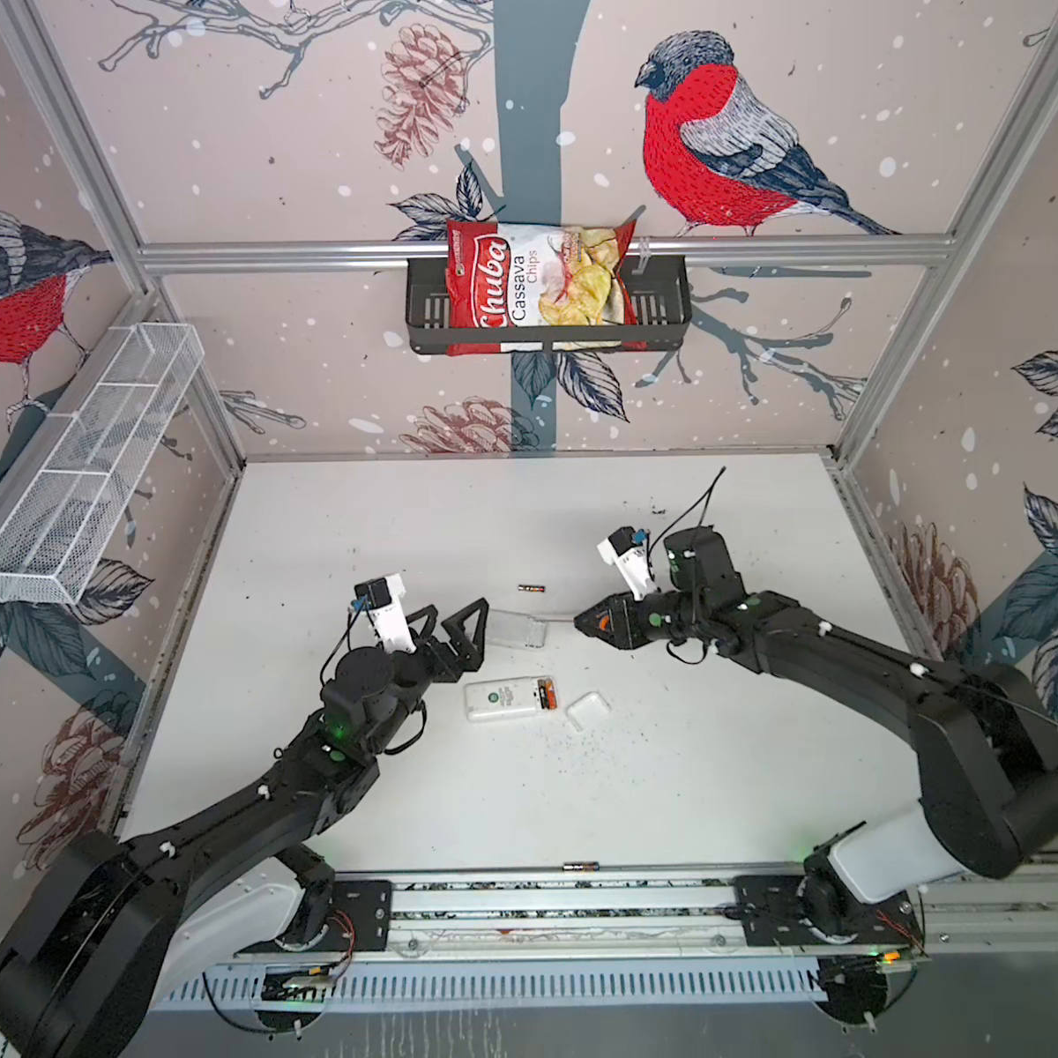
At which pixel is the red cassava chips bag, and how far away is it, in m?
(499, 275), 0.884 m
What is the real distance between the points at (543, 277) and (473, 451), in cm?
45.2
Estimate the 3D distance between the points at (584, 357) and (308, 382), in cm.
49.1
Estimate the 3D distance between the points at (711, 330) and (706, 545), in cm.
53.8
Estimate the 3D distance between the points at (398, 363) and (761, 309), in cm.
61.6
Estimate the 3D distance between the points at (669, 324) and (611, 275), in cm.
13.8
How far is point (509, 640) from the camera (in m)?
0.970
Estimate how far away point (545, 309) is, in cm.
89.5
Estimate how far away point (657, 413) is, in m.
1.218
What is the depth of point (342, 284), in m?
1.019
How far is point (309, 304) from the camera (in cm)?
104.0
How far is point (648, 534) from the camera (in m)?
0.795
